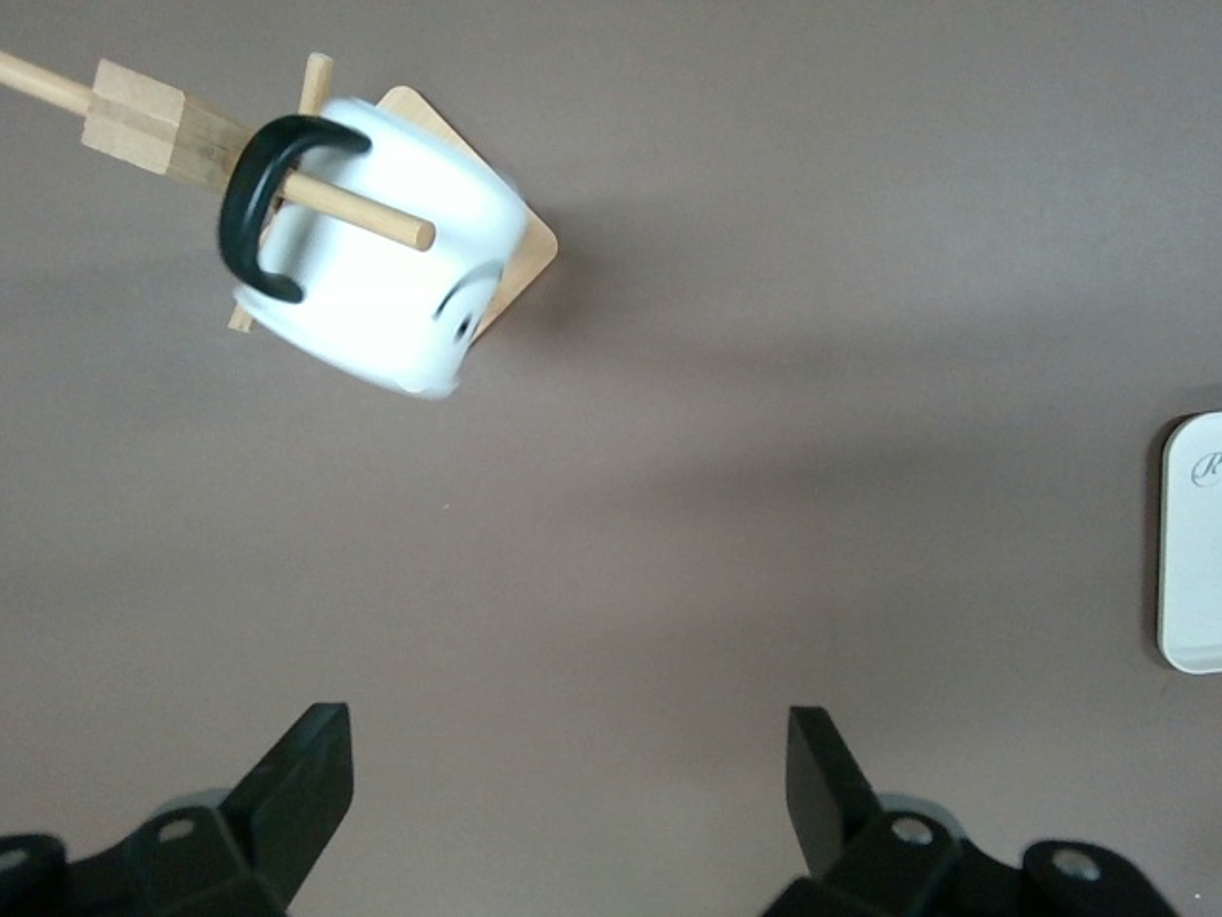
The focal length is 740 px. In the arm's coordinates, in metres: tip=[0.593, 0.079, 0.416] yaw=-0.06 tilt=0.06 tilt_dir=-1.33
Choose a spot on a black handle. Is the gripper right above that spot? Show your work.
Black handle: at (291, 134)
Where the gripper would land: (594, 466)
Offset right in the picture ≈ -0.089 m
Offset up in the picture ≈ 0.156 m
Picture right, in the arm's axes = (cos(yaw), sin(yaw)) = (cos(-0.06), sin(-0.06)) = (0.998, -0.060)
Picture up, in the arm's axes = (-sin(yaw), cos(yaw)) = (0.060, 0.998)
Move = offset right × picture right + offset up × picture up = -0.089 × (0.998, -0.060) + 0.156 × (0.060, 0.998) = (-0.079, 0.161) m
New position = tip + move = (0.593, 0.079) + (-0.079, 0.161) = (0.514, 0.240) m
Distance to move = √((-0.079)² + 0.161²) = 0.179 m
Lined up (within 0.02 m)? 0.179 ≥ 0.02, so no
